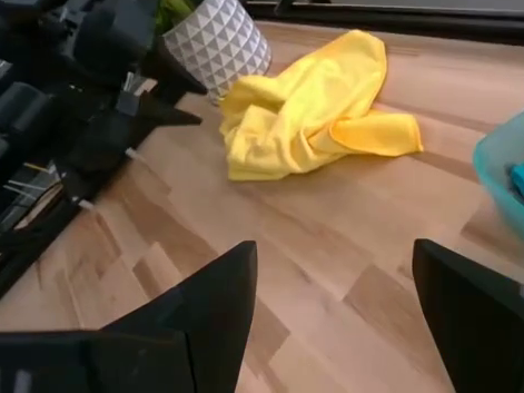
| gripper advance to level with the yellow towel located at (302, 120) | 0.29 m |
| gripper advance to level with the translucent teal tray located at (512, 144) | 0.13 m |
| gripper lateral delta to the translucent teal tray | right: 0.12 m |
